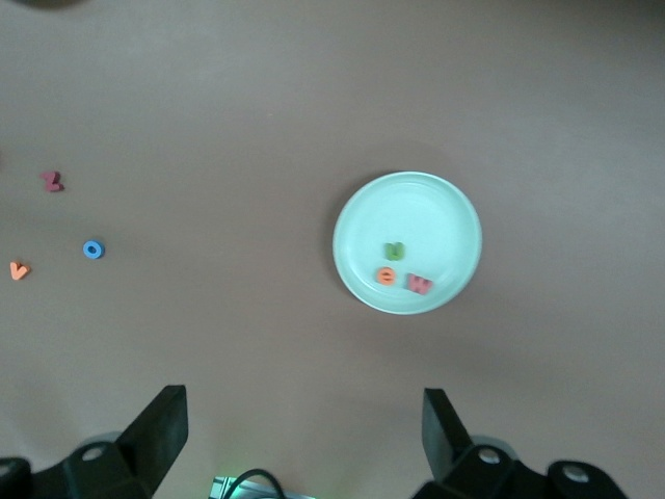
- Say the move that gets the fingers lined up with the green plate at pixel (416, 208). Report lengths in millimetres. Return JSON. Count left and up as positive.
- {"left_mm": -124, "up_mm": 73}
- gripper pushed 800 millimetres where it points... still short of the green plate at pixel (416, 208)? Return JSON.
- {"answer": false}
